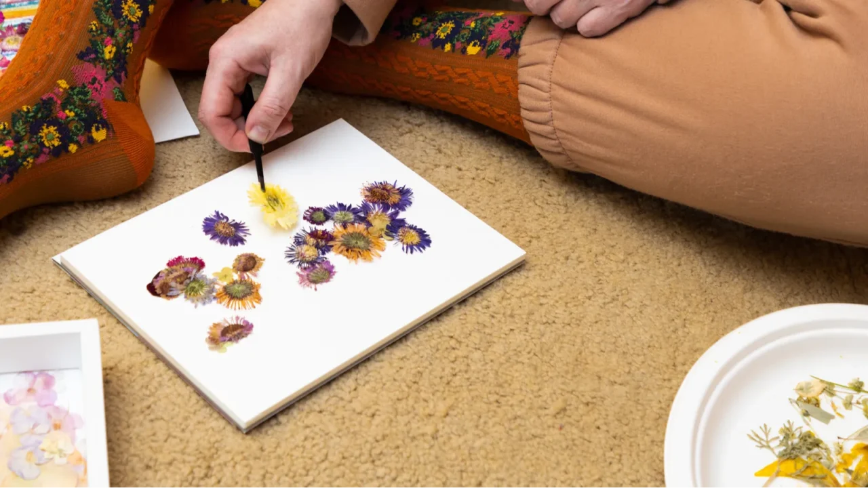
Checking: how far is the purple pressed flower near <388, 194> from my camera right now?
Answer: Approx. 970 millimetres.
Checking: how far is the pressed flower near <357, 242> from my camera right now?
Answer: Approx. 931 millimetres.
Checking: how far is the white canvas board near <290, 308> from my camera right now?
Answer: Approx. 886 millimetres.
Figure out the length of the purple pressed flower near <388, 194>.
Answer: Approx. 41 millimetres.
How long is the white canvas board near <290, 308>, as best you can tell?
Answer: Approx. 307 millimetres.
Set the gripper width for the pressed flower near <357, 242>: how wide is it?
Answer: Approx. 39 millimetres.
